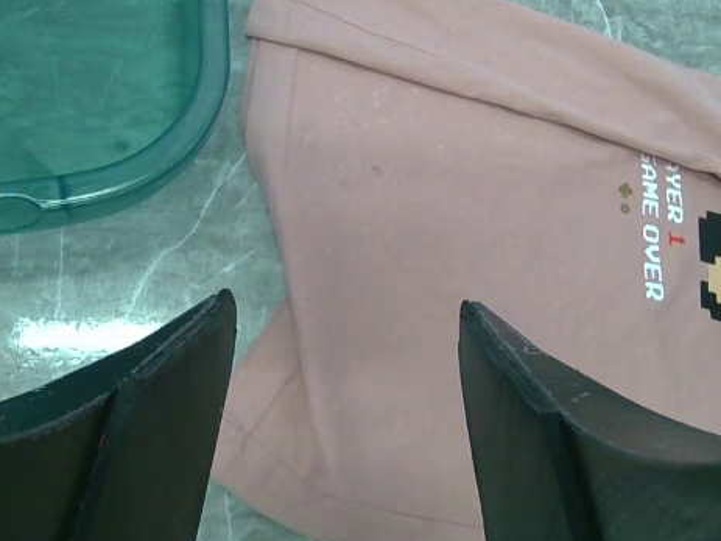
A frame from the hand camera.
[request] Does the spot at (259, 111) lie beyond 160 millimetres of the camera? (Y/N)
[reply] Y
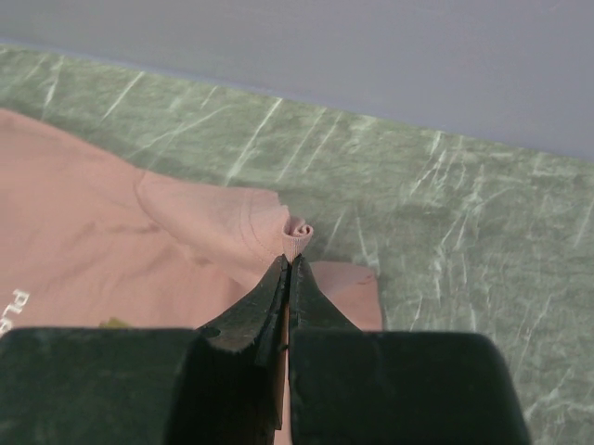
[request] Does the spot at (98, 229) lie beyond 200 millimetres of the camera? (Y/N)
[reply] Y
